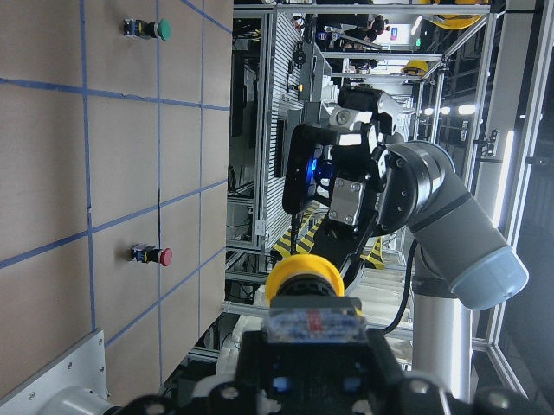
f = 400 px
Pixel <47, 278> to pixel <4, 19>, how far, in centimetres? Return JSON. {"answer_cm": 36.8}
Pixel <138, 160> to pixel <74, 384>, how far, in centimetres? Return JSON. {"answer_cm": 43.4}
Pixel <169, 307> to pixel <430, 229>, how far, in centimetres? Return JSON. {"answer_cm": 80.7}
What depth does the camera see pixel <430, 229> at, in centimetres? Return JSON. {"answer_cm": 41.7}
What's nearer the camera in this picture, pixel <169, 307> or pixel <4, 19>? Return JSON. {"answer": "pixel <4, 19>"}
